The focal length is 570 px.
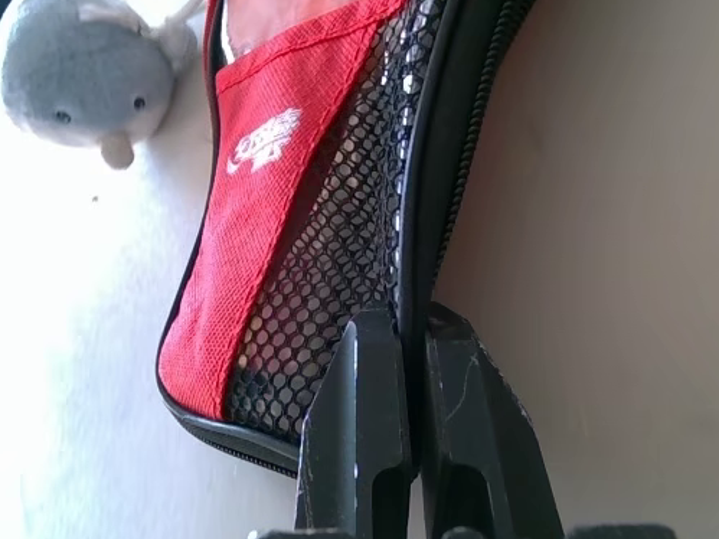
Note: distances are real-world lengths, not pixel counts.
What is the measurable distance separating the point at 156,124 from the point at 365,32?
13.9cm

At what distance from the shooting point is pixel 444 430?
0.08m

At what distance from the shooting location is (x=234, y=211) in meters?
0.17

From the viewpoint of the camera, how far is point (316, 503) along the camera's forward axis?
7.6 cm

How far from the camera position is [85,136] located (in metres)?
0.24

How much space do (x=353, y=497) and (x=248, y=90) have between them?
0.15 meters

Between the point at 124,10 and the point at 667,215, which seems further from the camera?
the point at 124,10

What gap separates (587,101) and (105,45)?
0.19 m

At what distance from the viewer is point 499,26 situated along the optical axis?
124 mm

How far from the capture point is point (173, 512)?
0.20 meters

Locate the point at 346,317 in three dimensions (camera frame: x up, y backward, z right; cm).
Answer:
(-1.1, -13.4, -0.3)

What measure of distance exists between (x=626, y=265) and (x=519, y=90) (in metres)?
0.06

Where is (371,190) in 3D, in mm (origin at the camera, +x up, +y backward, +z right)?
(20, -143, 3)

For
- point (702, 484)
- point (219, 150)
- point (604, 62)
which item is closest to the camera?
point (702, 484)

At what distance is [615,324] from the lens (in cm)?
12.2

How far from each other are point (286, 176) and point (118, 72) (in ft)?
0.41

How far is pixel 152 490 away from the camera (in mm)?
214

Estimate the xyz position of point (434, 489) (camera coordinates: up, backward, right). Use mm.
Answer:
(-33, -85, 11)

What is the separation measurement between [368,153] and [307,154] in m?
0.02

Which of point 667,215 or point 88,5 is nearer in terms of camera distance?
point 667,215

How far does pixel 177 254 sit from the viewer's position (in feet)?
0.80

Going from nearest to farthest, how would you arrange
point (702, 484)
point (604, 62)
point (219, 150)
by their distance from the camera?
point (702, 484)
point (604, 62)
point (219, 150)
